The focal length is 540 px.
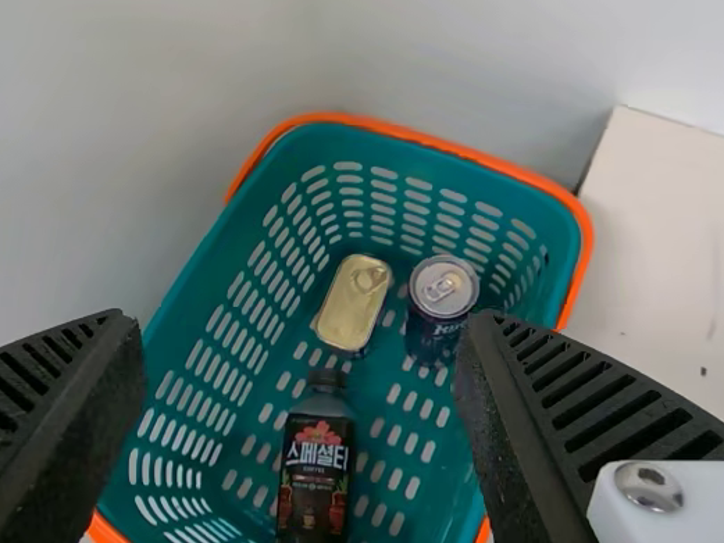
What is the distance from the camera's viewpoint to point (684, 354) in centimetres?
41.9

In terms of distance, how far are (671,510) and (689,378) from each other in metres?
0.408

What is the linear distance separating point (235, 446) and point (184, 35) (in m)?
0.384

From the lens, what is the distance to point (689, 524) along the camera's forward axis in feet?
0.202

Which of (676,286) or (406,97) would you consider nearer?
(676,286)

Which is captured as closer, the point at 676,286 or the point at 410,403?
the point at 676,286

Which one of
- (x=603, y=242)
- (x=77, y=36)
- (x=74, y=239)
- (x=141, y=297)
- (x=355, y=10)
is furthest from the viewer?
(x=355, y=10)

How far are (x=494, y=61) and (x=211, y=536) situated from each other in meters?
0.504

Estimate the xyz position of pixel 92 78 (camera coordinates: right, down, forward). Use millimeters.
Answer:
(-196, -141, 385)

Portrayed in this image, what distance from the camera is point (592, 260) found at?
17.96 inches

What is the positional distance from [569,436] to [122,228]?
463 mm

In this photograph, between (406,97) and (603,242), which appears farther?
(406,97)

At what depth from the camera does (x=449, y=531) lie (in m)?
0.347

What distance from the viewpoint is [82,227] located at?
0.430 metres

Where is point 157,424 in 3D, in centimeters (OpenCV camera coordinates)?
(-16.3, 12.2, 42.3)

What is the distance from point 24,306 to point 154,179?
15.2cm

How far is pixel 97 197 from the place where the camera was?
43.2 centimetres

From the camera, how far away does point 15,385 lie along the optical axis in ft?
0.284

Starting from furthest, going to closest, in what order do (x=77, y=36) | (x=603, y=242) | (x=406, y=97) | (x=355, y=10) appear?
(x=406, y=97) → (x=355, y=10) → (x=603, y=242) → (x=77, y=36)

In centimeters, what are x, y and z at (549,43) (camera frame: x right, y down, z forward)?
(16.9, -20.6, 49.7)

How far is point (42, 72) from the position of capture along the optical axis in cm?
35.0

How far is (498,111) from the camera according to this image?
23.22 inches

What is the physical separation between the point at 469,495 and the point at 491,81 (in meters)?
0.406
